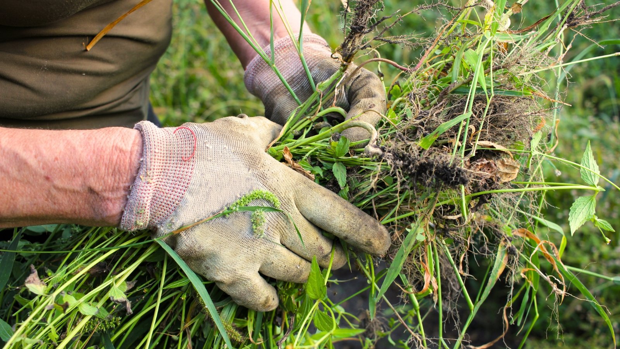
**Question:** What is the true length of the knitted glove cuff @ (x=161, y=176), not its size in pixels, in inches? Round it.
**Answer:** Looks like 4in.

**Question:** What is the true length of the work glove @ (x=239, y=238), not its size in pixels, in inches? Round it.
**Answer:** Looks like 8in.

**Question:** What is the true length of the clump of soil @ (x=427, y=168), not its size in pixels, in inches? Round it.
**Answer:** Looks like 3in.

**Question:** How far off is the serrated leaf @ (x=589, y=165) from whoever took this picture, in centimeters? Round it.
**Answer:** The camera is 48cm from the serrated leaf @ (x=589, y=165).

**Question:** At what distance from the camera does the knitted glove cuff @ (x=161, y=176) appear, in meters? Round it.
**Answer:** Roughly 0.46m from the viewpoint.

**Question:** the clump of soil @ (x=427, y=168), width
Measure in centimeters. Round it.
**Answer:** Maybe 3cm.

